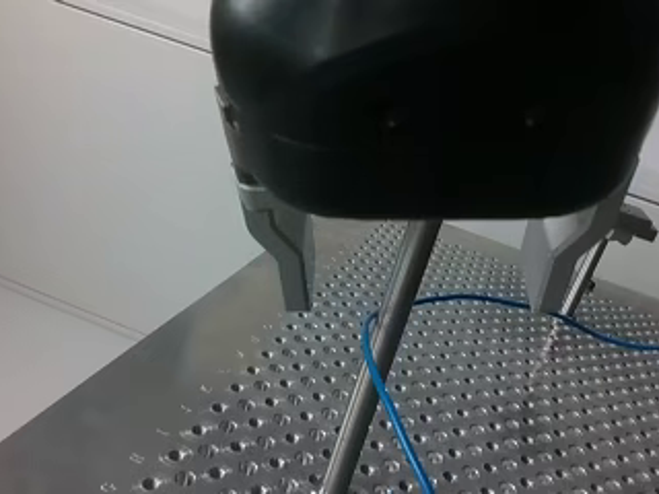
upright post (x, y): <375, 357>
